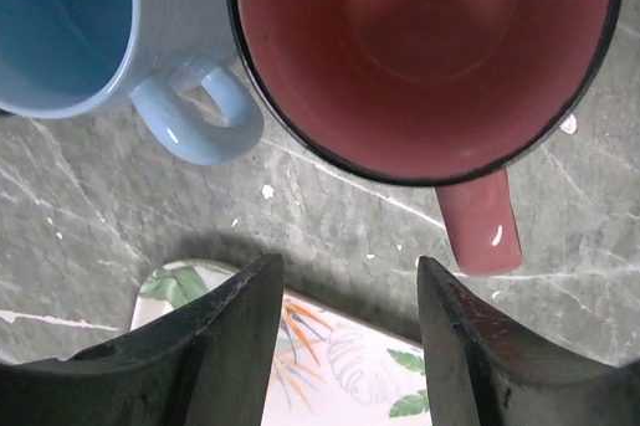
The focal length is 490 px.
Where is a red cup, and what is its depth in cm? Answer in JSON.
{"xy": [421, 42], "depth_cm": 21.6}
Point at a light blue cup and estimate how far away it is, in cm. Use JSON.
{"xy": [101, 0], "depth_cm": 22.9}
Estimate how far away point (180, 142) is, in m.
0.174
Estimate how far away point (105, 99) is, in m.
0.163
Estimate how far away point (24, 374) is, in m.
0.041
